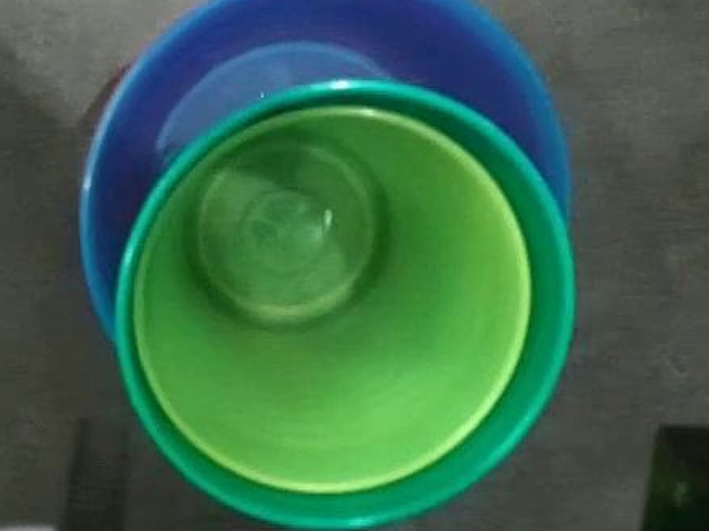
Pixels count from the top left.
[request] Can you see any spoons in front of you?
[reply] No, no spoons are visible.
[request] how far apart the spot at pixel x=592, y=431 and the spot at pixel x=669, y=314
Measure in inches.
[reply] 1.6 inches
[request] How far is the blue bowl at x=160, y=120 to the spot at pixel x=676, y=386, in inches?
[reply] 7.3 inches
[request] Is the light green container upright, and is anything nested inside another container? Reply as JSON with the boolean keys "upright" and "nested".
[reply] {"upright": true, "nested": true}
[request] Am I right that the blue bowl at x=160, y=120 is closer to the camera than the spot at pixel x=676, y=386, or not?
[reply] yep
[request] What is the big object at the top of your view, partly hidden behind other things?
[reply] It is a round blue bowl.
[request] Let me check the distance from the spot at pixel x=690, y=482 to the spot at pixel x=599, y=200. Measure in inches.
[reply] 8.1 inches
